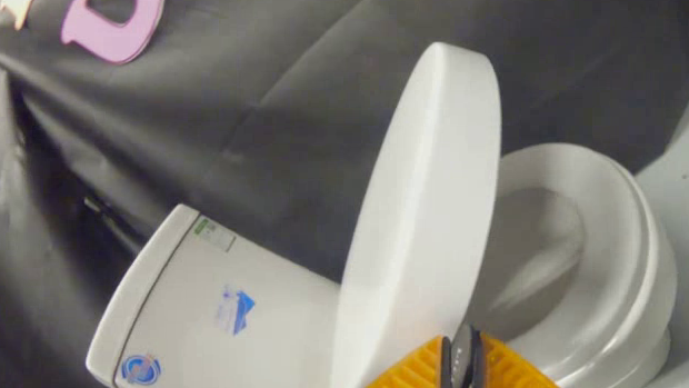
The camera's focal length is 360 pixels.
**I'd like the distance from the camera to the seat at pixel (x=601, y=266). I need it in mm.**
The seat at pixel (x=601, y=266) sits 218 mm from the camera.

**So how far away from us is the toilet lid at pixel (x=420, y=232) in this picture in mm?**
Along the camera's viewing axis, the toilet lid at pixel (x=420, y=232) is 132 mm out.

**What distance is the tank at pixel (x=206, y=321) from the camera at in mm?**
Relative to the camera, the tank at pixel (x=206, y=321) sits at a depth of 421 mm.

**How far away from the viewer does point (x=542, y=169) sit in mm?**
Point (x=542, y=169) has a depth from the camera of 334 mm.

